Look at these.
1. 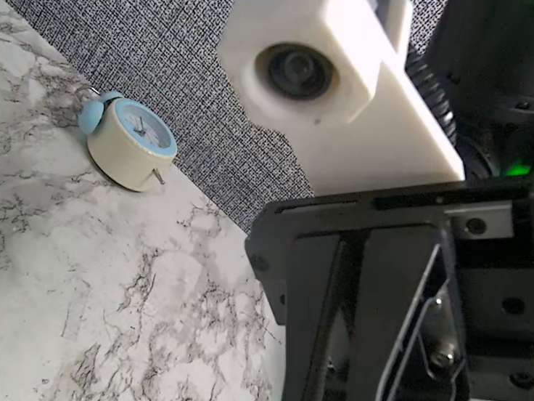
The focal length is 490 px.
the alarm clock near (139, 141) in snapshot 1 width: 9.7 cm
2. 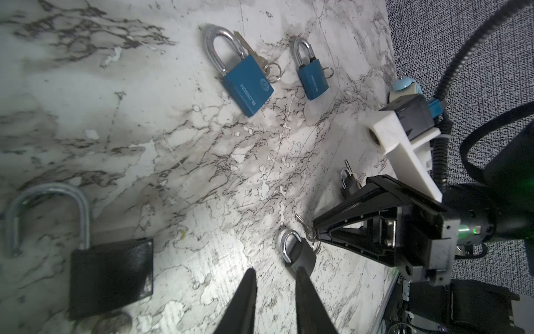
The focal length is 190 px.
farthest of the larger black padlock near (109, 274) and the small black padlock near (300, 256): the small black padlock
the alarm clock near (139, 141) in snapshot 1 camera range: 48.4 cm
